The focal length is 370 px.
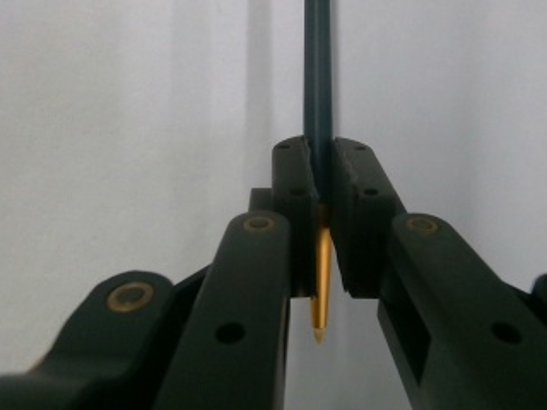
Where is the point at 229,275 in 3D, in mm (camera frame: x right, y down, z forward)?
(-7, 12, 65)

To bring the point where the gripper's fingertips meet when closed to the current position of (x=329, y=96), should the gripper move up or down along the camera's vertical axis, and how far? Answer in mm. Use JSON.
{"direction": "up", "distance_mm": 32}

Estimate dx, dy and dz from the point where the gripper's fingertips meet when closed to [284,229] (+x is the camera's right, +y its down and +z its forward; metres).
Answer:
(-0.009, 0.010, -0.029)

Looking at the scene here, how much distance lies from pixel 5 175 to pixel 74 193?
2.3 cm

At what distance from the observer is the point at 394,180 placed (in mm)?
134

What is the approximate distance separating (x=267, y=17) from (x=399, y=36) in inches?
1.90

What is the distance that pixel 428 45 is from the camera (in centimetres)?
13.3

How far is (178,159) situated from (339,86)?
6.3 cm

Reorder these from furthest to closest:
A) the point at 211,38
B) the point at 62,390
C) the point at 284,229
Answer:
the point at 211,38, the point at 284,229, the point at 62,390

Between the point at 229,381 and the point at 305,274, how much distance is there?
0.141 ft

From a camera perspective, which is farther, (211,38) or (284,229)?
(211,38)

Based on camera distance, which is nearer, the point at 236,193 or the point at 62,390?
the point at 62,390

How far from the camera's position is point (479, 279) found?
61mm

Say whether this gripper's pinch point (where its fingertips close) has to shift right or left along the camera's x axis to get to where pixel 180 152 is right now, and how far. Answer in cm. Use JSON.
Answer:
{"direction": "left", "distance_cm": 4.4}

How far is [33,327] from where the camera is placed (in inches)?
5.29

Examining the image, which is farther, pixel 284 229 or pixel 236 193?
pixel 236 193

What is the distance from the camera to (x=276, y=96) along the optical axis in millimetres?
133

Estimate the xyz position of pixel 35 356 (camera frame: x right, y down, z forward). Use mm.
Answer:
(-83, 53, 135)

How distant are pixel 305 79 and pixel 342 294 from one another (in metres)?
0.08

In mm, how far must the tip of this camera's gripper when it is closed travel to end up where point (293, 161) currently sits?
12

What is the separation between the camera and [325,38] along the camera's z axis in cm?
12.7

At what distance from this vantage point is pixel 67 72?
5.15 inches

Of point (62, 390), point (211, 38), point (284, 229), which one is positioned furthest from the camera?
point (211, 38)

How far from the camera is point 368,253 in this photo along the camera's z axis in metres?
0.09

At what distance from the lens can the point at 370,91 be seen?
0.13 metres

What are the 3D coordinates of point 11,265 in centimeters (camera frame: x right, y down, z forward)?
(-9.0, 2.1, 13.3)
